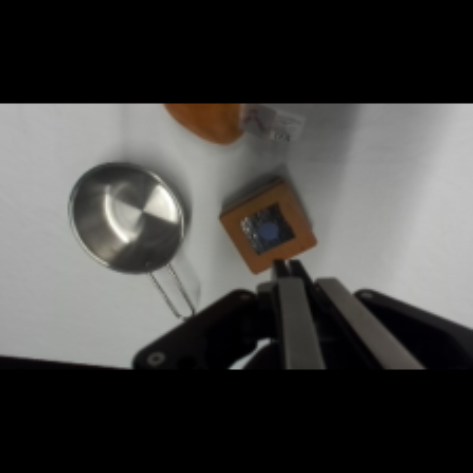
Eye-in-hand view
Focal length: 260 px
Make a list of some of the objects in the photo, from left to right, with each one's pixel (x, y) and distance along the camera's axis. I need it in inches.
- stainless steel saucepan: [123, 216], 13.6 in
- orange object with tag: [218, 123], 9.5 in
- orange square box: [277, 191], 11.5 in

